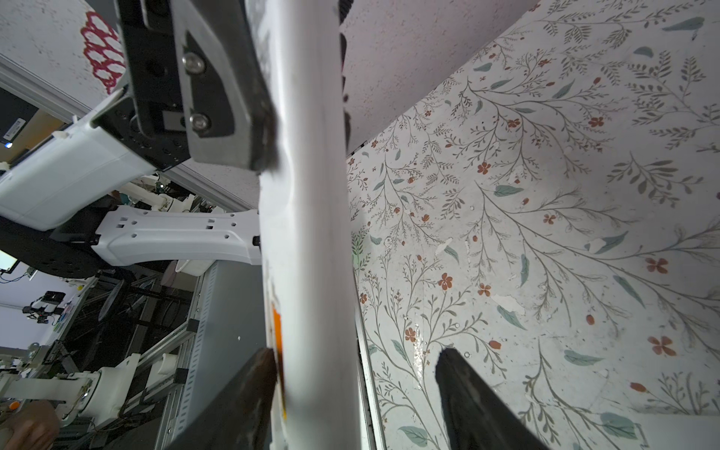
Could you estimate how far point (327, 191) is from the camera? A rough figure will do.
It's roughly 7 centimetres from the lens.

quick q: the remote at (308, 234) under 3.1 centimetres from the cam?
No.

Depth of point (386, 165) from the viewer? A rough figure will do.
It's 49 centimetres away.

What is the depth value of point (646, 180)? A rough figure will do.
Roughly 25 centimetres from the viewpoint.

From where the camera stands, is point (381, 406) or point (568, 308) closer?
I'd say point (568, 308).

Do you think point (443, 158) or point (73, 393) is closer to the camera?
Point (443, 158), I think.

